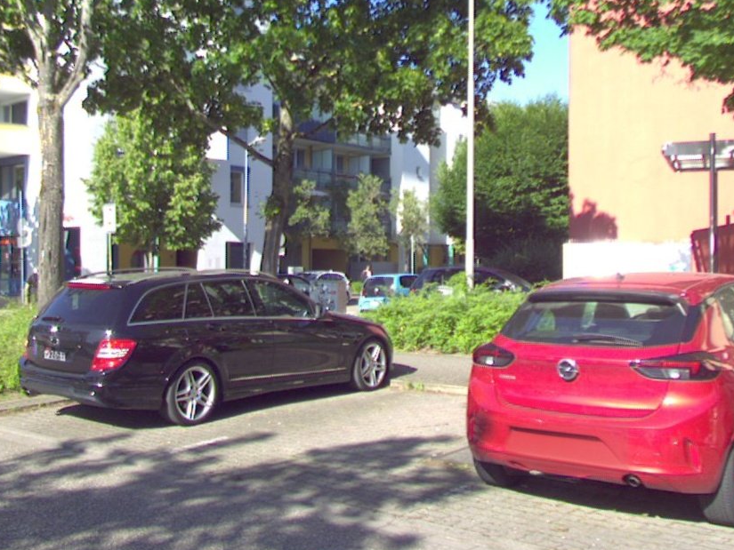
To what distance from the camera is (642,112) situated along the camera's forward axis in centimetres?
2322

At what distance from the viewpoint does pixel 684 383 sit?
5133 mm

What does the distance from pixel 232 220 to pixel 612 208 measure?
23437mm

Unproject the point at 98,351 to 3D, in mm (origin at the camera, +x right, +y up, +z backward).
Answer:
(-2396, -664, -7758)

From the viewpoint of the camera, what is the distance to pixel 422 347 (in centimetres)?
1393

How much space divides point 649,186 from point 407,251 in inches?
1314

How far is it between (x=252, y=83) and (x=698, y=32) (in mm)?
9183

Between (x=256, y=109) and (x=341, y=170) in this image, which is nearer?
(x=256, y=109)

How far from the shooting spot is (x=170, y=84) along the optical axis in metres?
17.4

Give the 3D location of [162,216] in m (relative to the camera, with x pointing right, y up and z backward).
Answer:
(-7.85, 2.18, -33.35)

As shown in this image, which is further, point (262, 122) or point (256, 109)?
point (256, 109)

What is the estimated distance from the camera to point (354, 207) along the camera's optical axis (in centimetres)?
4965

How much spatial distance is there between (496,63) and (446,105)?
70.2 inches

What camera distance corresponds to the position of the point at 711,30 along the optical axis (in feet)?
39.8

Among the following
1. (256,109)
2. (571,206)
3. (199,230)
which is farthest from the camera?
(199,230)

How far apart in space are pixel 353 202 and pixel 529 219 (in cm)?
2255

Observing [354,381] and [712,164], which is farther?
[712,164]

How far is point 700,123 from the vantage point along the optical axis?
22421mm

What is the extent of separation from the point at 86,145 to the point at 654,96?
910 inches

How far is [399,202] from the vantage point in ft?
179

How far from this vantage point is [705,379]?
512cm

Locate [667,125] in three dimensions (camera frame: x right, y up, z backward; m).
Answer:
(7.47, 3.65, -22.85)

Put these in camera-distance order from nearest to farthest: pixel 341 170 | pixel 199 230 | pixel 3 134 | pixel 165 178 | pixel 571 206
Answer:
pixel 571 206, pixel 165 178, pixel 199 230, pixel 3 134, pixel 341 170
